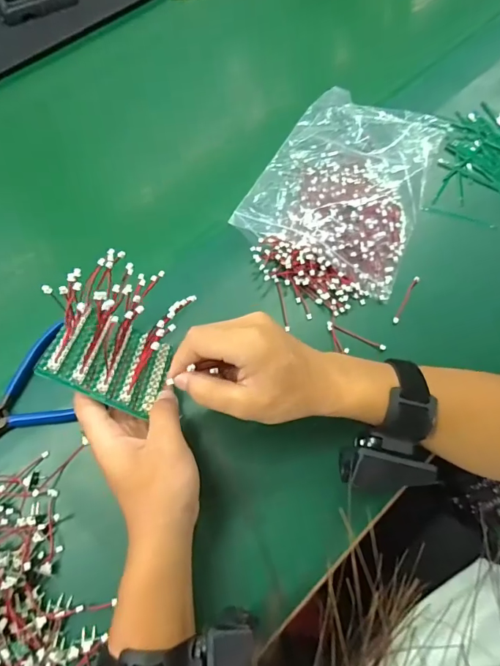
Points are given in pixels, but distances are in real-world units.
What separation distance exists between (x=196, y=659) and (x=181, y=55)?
728 millimetres

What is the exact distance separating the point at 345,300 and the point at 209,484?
208 mm

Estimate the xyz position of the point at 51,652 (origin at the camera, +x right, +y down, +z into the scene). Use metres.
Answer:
(-0.137, 0.221, 0.293)

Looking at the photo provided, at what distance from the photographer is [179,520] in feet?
0.90

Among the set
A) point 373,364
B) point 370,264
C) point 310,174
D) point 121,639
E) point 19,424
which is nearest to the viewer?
point 121,639

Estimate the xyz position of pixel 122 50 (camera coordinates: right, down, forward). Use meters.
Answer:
(-0.182, -0.404, 0.596)

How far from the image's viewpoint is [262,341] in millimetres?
272

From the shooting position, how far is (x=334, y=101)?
0.49 meters

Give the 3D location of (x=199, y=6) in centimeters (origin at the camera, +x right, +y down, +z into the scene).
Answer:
(-7.6, -49.3, 62.9)

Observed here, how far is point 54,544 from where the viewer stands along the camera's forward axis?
13.07 inches

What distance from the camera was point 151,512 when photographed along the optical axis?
0.27m

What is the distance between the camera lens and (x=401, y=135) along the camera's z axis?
469mm

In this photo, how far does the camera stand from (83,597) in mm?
318

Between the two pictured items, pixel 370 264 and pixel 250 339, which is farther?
pixel 370 264

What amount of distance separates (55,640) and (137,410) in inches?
6.73

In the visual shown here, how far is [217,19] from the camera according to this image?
2.102 ft

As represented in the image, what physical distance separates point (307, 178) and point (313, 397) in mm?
270

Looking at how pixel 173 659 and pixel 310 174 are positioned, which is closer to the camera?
pixel 173 659

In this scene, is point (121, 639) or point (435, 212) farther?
point (435, 212)

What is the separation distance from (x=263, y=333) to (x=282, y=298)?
138 millimetres

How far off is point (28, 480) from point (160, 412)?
14.1 centimetres

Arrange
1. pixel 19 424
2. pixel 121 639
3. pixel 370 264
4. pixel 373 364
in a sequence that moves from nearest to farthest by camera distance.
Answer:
pixel 121 639
pixel 373 364
pixel 19 424
pixel 370 264

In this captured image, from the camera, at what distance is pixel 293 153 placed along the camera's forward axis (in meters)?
0.47
